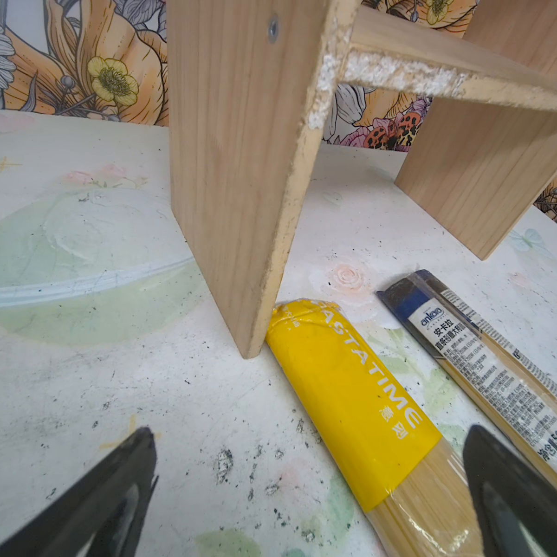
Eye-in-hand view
Measured sideways from the fingers, the position of the yellow pack @ <354, 405> is 33 mm to the right.
Only counting the approach direction, the yellow pack @ <354, 405> is forward of the fingertip plane by 99 mm.
